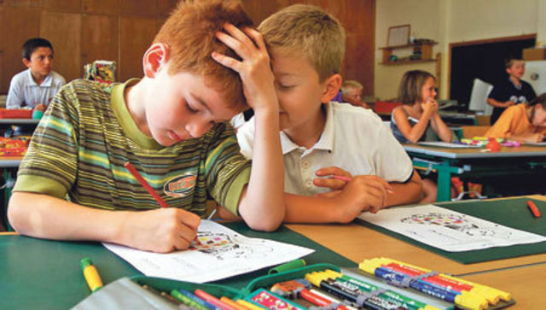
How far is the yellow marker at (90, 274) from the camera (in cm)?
69.3
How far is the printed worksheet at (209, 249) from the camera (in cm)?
79.8
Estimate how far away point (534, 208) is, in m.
1.254
